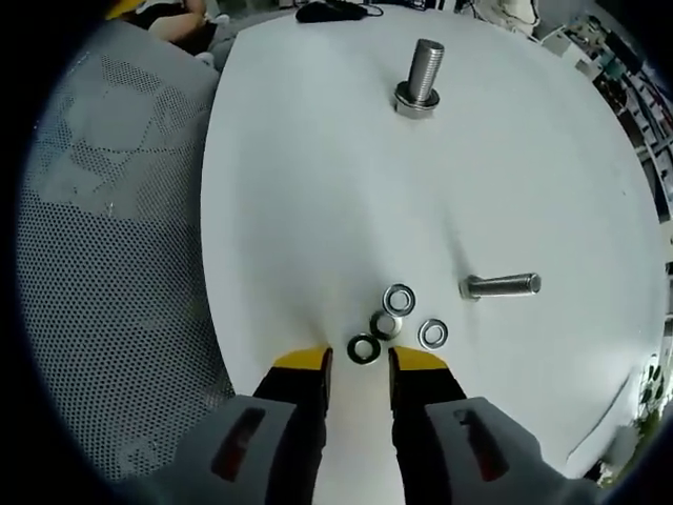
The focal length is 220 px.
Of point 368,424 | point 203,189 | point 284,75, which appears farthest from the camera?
point 284,75

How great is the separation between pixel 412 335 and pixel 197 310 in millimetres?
158

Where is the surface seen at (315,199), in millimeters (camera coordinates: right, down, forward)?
(-23, -33, 143)

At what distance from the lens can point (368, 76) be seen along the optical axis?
0.17 m

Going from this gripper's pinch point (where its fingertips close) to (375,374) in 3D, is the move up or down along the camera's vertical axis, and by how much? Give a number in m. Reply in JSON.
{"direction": "down", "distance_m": 0.023}

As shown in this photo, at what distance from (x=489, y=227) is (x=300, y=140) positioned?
15.5 centimetres

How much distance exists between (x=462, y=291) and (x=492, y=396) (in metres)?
0.09

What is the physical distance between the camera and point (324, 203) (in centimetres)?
14.2

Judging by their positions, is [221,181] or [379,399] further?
[221,181]

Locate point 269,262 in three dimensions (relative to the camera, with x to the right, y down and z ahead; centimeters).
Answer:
(-5.3, 0.9, 13.6)

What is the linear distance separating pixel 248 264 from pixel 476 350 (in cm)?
16.6

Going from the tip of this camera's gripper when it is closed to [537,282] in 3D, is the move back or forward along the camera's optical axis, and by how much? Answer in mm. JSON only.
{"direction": "back", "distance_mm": 60}

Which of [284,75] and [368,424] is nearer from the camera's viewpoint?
[368,424]

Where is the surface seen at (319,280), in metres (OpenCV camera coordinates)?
(-0.019, 0.019, 0.134)

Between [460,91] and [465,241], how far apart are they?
0.16 metres

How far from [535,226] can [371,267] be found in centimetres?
14.4

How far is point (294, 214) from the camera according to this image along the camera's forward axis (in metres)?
0.14

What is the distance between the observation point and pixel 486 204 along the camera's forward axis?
0.459ft

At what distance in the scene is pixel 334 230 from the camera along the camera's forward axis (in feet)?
0.46

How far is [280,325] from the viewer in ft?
0.42

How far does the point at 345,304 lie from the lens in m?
0.13

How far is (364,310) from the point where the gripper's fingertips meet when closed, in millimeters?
18

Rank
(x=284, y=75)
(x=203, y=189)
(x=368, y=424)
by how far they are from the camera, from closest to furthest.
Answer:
(x=368, y=424), (x=203, y=189), (x=284, y=75)

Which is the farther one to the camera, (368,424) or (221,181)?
(221,181)

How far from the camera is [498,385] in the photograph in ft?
0.38

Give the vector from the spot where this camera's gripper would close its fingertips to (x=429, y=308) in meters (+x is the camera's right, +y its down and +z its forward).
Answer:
(0.038, -0.018, 0.001)

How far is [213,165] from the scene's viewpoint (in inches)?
5.99
